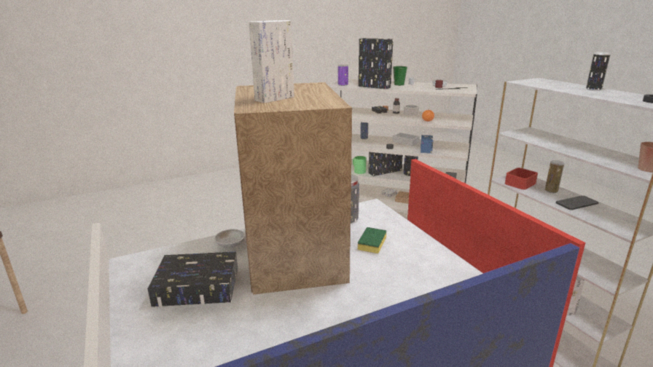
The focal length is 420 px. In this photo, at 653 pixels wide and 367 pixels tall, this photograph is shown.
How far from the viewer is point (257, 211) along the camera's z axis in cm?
94.4

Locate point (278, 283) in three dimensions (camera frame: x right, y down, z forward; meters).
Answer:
(-0.117, 0.242, 1.026)

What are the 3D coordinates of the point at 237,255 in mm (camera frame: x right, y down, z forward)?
(-248, 201, 1189)

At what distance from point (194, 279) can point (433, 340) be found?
562mm

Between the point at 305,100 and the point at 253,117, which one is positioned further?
the point at 305,100

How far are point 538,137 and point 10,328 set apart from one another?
8.518ft

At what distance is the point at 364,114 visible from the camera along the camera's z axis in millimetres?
2729

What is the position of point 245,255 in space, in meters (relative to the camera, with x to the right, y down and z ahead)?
(-0.225, 0.201, 1.188)

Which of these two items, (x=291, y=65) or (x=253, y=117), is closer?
(x=253, y=117)

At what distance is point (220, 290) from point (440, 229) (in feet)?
2.64

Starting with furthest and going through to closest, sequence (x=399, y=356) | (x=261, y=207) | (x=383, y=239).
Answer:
(x=383, y=239)
(x=261, y=207)
(x=399, y=356)

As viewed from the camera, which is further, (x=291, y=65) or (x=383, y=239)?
(x=383, y=239)

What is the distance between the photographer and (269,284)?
1.02 metres

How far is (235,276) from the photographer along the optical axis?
1.08m

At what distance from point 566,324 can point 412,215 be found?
1.09m

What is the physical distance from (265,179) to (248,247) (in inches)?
6.74

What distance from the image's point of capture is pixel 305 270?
1.03m

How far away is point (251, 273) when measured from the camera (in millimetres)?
1002

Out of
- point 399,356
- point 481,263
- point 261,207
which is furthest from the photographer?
point 481,263

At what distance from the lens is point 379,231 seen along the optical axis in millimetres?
1248

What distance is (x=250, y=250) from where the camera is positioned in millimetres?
978

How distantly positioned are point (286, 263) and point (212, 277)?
0.18 meters

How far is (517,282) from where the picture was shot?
793 mm
